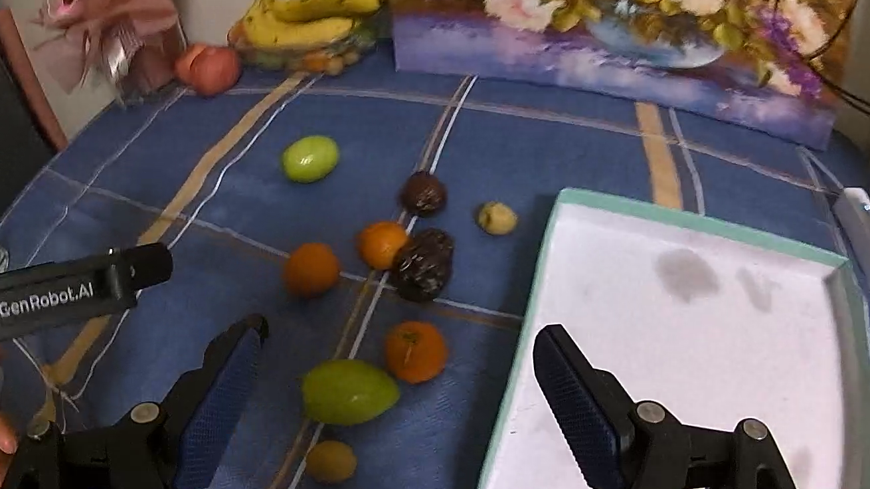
**Question:** How far is the green mango at (342, 392) from the white tray at (726, 323)? Roughly is fine.
**Answer:** My estimate is 259 millimetres.

**Question:** Compared to 20 millimetres, is the green apple at (309, 158) wider? Reply YES or NO.
**Answer:** YES

**Question:** The green apple at (309, 158) or the white tray at (726, 323): which one is farther away from the camera?
**Answer:** The green apple.

